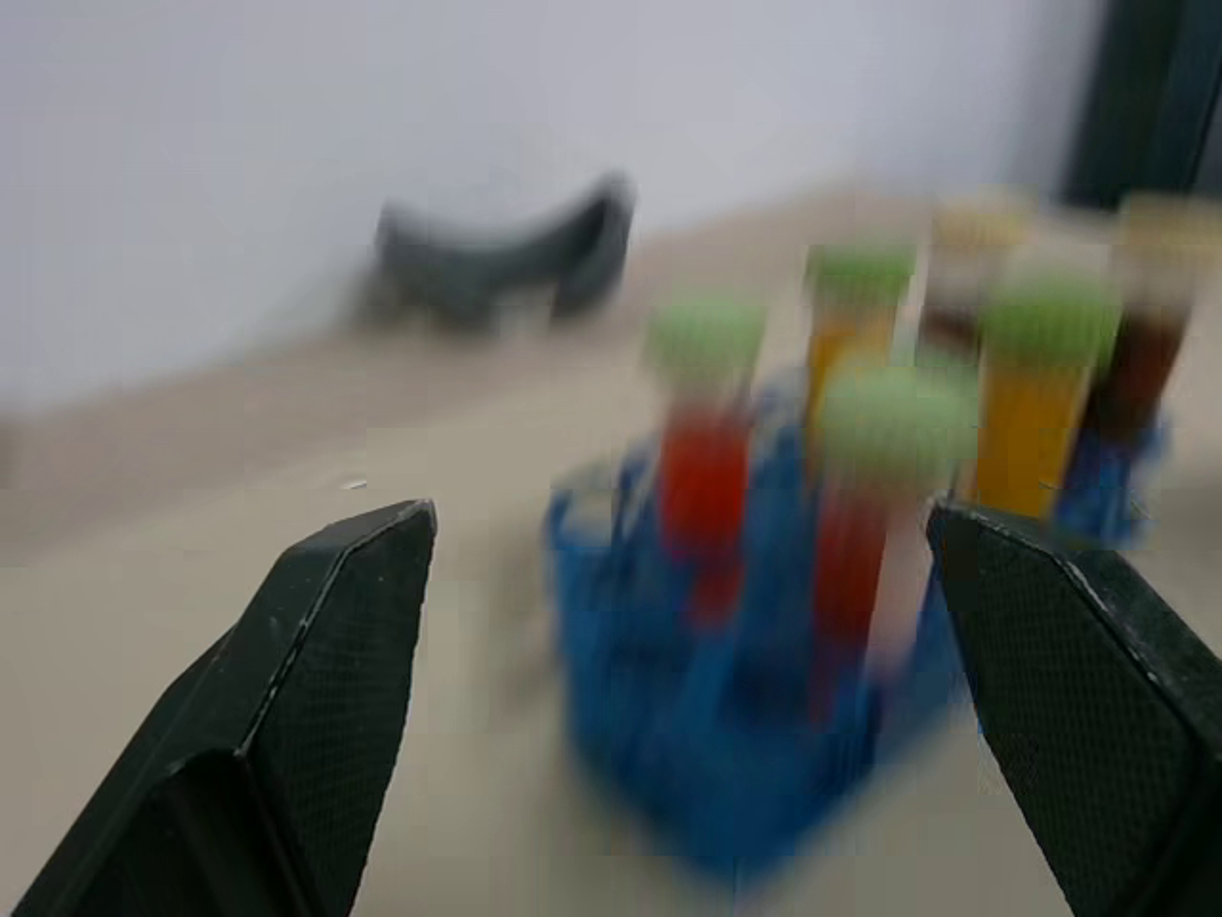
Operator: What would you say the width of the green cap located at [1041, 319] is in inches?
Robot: 1.4 inches
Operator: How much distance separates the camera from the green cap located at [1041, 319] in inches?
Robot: 7.8 inches
